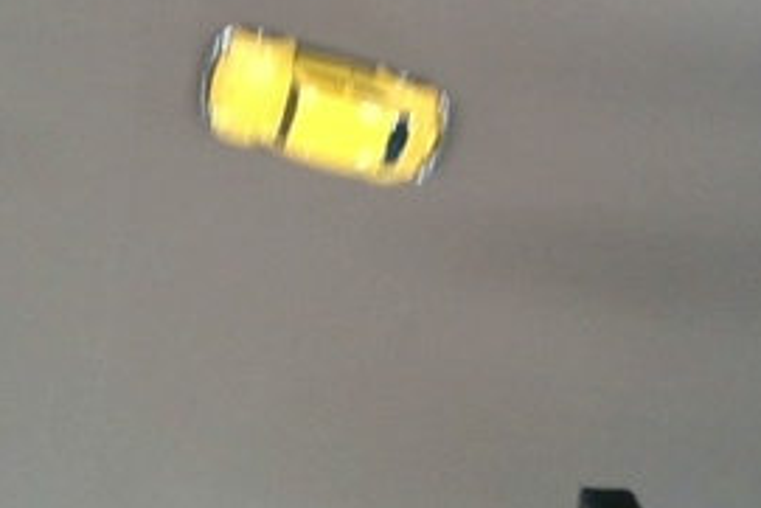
teleop here, will the yellow beetle car @ (310, 105) fit between the pads at 40 mm open? (yes/no)
no
how long the yellow beetle car @ (310, 105) in real life
In millimetres, please.
112 mm
